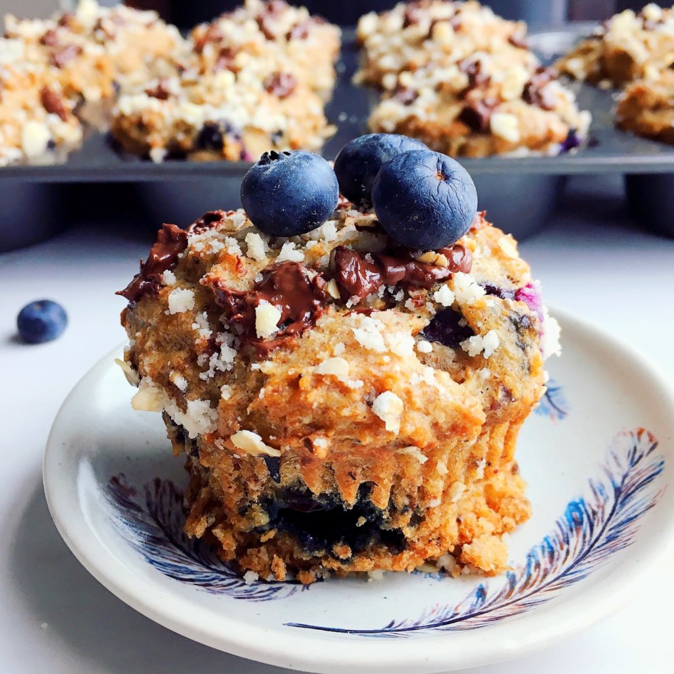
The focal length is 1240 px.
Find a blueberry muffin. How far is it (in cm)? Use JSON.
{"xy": [345, 365], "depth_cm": 18.8}
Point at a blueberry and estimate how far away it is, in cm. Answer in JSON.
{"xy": [424, 199], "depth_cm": 19.4}
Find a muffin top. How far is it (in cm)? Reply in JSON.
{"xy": [335, 334], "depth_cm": 19.4}
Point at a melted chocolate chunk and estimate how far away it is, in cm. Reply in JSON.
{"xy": [381, 272], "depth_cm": 19.9}
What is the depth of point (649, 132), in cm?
35.4
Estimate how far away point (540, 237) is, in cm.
36.1
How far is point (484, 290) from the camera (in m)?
0.202
